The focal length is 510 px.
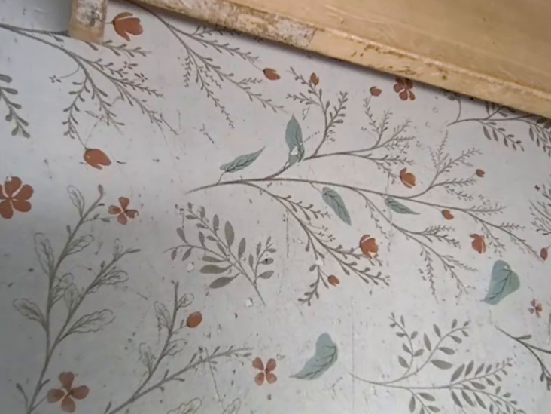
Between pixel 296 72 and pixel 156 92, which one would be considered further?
pixel 296 72

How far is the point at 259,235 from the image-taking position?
0.25 m

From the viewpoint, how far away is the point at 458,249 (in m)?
0.30

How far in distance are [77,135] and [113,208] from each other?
0.04 meters

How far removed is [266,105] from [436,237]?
0.12 meters

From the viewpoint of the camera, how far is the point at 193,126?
10.18 inches

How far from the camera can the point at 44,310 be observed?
0.20 metres

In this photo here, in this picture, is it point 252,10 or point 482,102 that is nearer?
point 252,10

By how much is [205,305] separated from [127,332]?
36 millimetres

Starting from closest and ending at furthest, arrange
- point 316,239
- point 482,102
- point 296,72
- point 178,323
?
point 178,323, point 316,239, point 296,72, point 482,102

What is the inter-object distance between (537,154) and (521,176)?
2.7cm

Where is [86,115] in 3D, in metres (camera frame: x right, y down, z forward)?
(-0.089, -0.039, 0.237)

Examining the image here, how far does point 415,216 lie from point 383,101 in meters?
0.07

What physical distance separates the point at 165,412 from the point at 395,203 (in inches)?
6.48

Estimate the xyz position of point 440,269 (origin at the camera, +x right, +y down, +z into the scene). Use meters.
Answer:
(0.092, 0.034, 0.288)

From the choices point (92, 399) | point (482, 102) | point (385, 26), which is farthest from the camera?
point (482, 102)

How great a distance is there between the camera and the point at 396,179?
29.9cm

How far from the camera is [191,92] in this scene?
26.5 centimetres

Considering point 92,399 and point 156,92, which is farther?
point 156,92

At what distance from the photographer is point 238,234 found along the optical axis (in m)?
0.24

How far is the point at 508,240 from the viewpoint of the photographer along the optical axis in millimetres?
317

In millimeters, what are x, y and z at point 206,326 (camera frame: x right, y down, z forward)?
(-31, 50, 222)

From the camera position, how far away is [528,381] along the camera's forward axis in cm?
28.3
